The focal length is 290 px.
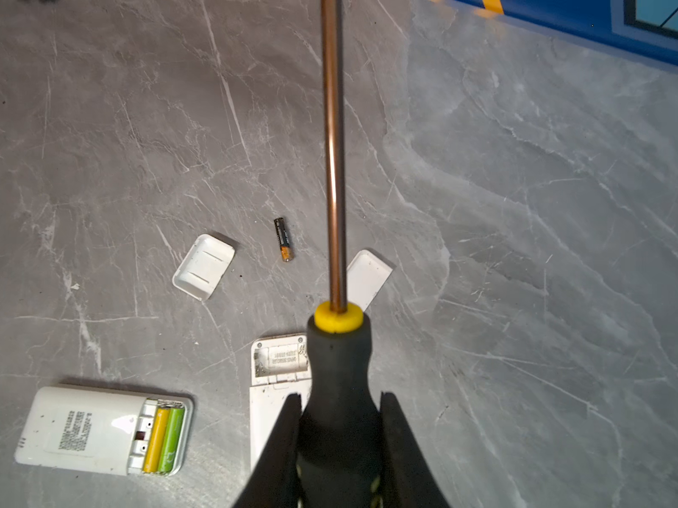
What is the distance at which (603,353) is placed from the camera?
0.264 meters

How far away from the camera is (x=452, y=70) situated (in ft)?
1.175

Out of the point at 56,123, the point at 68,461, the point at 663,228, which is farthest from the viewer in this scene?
the point at 56,123

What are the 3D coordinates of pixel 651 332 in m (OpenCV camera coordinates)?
(0.294, 0.069, 0.269)

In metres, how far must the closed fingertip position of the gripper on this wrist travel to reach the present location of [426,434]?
0.194

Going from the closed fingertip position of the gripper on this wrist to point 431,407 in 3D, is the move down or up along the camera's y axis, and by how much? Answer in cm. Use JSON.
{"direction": "down", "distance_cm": 7.7}

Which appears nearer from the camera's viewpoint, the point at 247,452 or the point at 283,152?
the point at 247,452

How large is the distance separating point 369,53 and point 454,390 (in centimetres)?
38.1

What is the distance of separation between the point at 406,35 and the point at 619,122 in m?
0.279

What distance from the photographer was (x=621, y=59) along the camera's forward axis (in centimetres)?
36.4

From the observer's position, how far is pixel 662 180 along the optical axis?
12.36 inches

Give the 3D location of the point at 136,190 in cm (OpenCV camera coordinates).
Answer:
(-22.2, -6.6, 31.2)

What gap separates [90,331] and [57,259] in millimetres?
84

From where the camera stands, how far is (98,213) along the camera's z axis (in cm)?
30.5

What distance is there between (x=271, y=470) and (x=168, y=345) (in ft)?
0.822

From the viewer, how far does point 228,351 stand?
0.266 metres

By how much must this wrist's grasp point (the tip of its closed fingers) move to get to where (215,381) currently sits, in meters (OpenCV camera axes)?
(-0.110, 0.059, 0.164)

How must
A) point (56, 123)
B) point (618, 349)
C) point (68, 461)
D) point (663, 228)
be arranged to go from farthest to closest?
point (56, 123) > point (663, 228) > point (618, 349) > point (68, 461)

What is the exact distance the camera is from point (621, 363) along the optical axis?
26.2cm

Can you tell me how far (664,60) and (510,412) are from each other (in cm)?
48.3

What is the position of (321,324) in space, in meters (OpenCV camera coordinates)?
(-0.005, 0.017, 0.076)

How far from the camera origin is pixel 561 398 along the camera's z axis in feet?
0.833

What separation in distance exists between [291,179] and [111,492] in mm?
302

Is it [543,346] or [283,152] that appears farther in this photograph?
[283,152]

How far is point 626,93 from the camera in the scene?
34.8 centimetres

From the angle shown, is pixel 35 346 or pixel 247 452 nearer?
pixel 247 452

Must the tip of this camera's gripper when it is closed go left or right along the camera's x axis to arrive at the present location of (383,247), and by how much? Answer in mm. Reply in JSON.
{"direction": "right", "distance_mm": 46}
